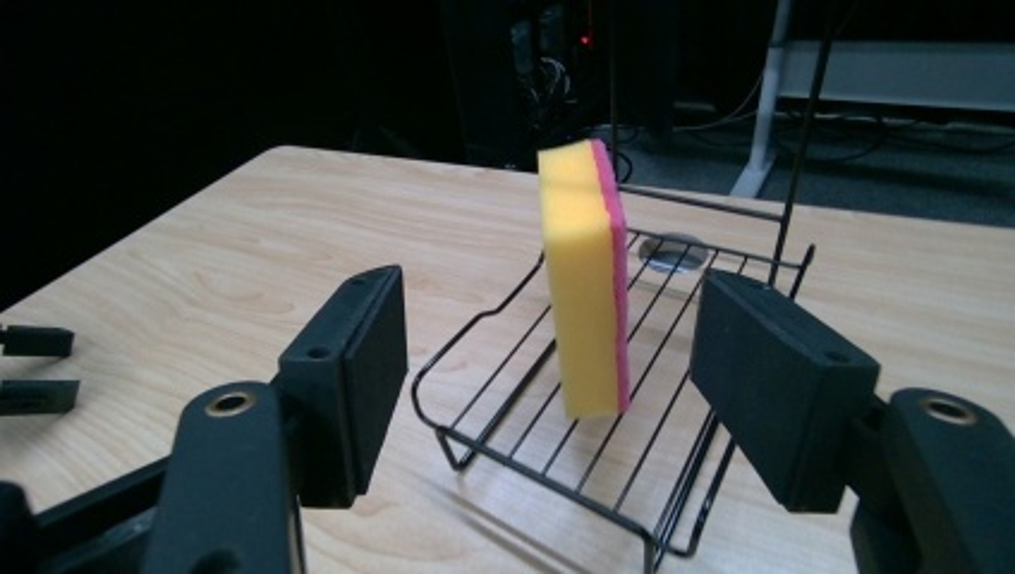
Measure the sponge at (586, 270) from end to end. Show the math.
Real size ≈ 12.4 cm
Edge pixels: (577, 142), (598, 414)
Apparent size = √((598 − 577)² + (414 − 142)²) = 273 px
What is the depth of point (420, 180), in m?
0.545
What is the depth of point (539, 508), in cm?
25.5
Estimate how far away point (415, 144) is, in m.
1.664
